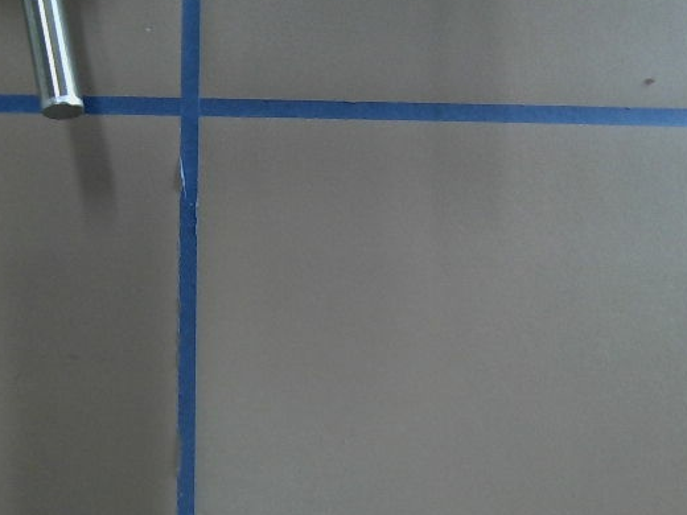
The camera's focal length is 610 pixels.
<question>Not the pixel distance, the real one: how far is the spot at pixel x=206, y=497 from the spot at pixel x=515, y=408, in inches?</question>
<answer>about 7 inches</answer>
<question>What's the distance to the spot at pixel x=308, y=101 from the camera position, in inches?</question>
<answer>about 14 inches</answer>
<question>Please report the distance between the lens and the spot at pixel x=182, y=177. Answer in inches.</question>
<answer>about 13 inches</answer>
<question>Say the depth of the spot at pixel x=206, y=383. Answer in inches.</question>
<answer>about 13 inches</answer>
